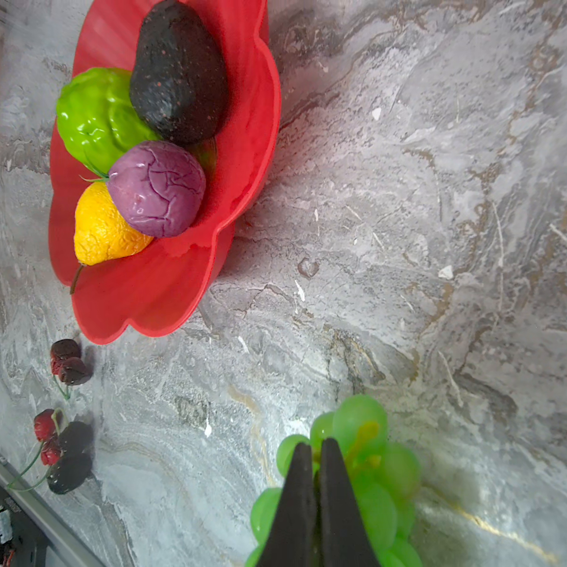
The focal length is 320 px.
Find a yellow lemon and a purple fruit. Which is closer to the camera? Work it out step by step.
Yellow lemon: at (107, 239), depth ~ 22.7 cm
Purple fruit: at (157, 178), depth ~ 19.4 cm
Compare the depths: 19.4 < 22.7
Answer: purple fruit
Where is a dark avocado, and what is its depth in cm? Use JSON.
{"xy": [179, 81], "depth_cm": 18.6}
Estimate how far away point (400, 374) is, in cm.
15.2
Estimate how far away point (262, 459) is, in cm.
19.3
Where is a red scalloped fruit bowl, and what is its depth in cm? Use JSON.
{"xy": [144, 290], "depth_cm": 23.5}
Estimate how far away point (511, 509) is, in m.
0.125
